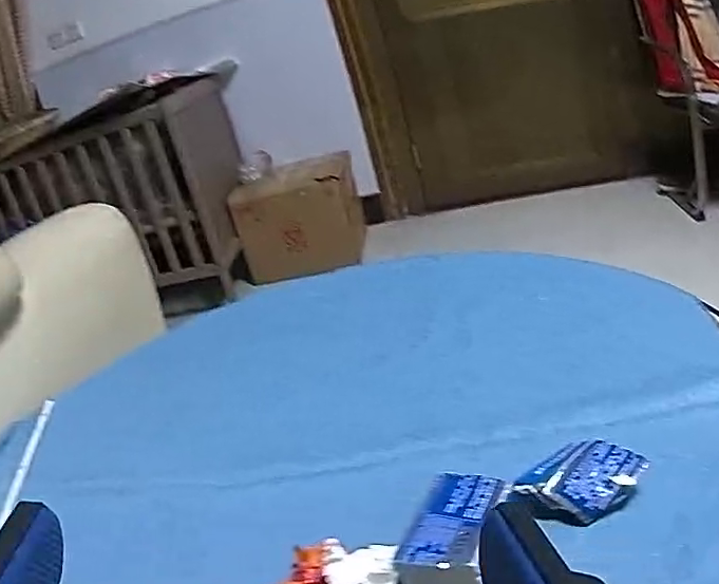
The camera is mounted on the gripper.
Operator: What depth would a depth sensor at the camera report for the spot at pixel (515,135) in cm?
Robot: 275
Operator: Depth-wise, the spot at pixel (400,57) or the spot at pixel (351,398): which comes first?
Robot: spot at pixel (351,398)
Operator: Work out how far the spot at pixel (281,55) is from the camera's viewpoint. [cm]
Robot: 261
